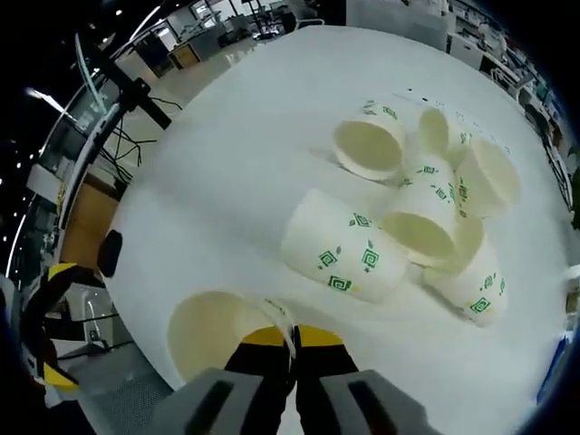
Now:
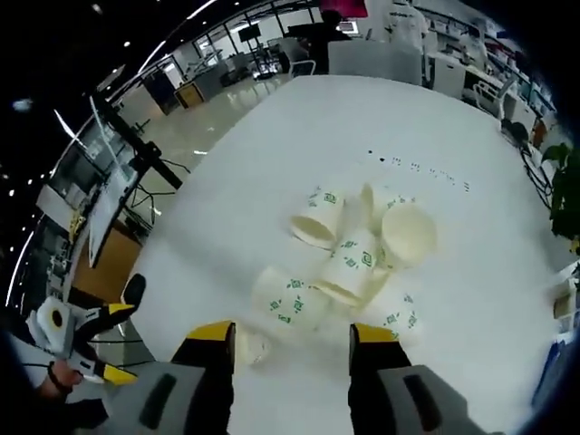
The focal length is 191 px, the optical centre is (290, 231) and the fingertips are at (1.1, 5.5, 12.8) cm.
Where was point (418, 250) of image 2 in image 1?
[508, 195]
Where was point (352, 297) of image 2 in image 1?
[439, 248]
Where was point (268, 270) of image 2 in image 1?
[314, 195]
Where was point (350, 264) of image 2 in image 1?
[440, 195]
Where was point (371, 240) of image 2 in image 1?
[450, 173]
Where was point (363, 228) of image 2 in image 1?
[439, 156]
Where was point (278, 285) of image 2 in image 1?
[333, 223]
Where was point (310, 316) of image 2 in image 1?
[384, 280]
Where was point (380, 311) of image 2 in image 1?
[480, 268]
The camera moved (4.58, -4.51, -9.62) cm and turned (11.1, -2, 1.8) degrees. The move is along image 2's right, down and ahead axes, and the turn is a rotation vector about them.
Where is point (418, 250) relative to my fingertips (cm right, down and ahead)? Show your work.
Same point in image 1: (508, 195)
Lens distortion: too large to triangulate
Depth by eye ≈ 17.1 cm
Right of the camera ≈ 13.8 cm
Down from the camera ≈ 2.1 cm
Offset = (right, down, depth) - fingertips = (13.8, 2.1, 17.1) - (1.1, 5.5, 12.8) = (12.7, -3.4, 4.3) cm
Between the fingers? no
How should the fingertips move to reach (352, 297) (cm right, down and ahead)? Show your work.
Same point in image 1: (439, 248)
Lens distortion: too large to triangulate
Depth by eye ≈ 19.4 cm
Right of the camera ≈ 6.8 cm
Down from the camera ≈ 7.4 cm
Offset = (right, down, depth) - fingertips = (6.8, 7.4, 19.4) - (1.1, 5.5, 12.8) = (5.7, 1.9, 6.6) cm
Between the fingers? no
